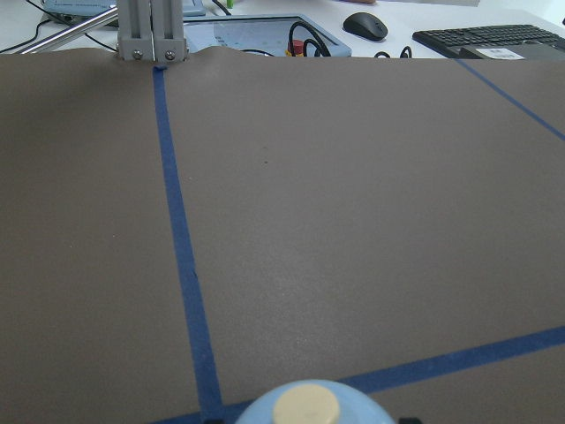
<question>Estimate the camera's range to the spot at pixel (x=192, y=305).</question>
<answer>It's 21.6cm away.</answer>
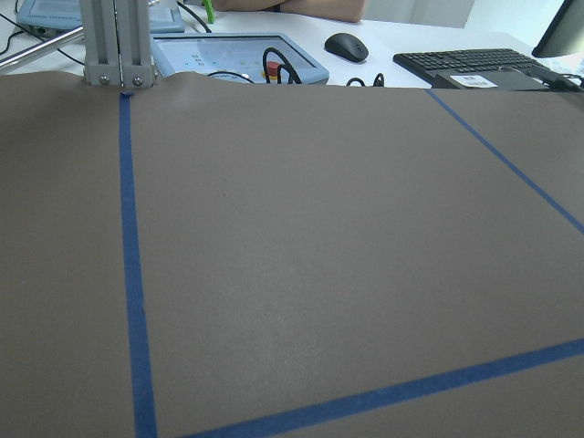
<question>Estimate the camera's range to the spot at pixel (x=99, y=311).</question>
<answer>It's 24.5cm away.</answer>
